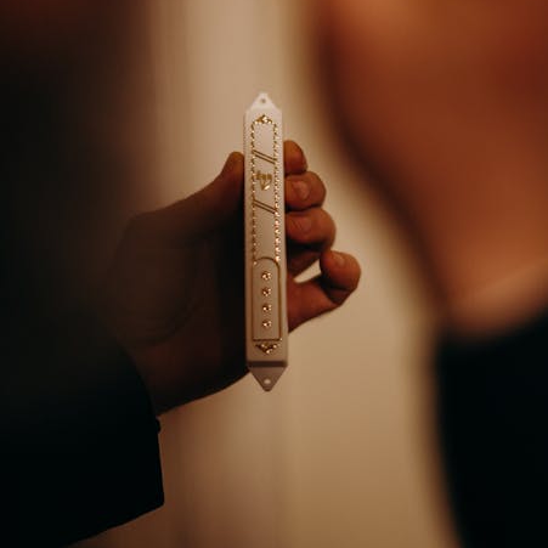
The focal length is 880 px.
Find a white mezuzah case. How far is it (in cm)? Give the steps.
Pixel: (264, 243)
Edges: (261, 92), (266, 389)
Apparent span = √((266 − 261)² + (389 − 92)²) = 297 px
Real span ≈ 15.0 cm
Distance = focal length × real span / apparent span = 880 × 15.0 / 297 = 44.4 cm
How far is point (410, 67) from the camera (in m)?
0.488
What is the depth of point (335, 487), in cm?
47.6
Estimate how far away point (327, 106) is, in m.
0.481
